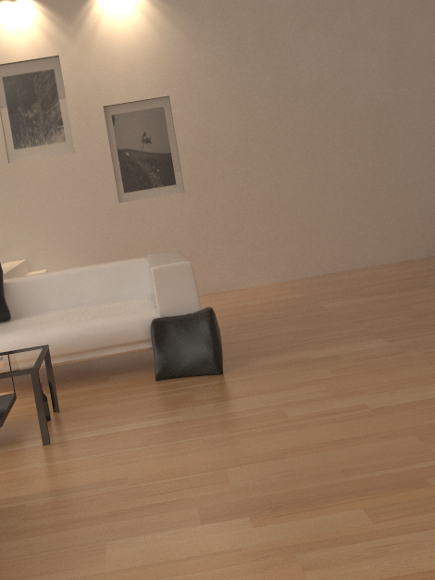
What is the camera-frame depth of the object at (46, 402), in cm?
497.2
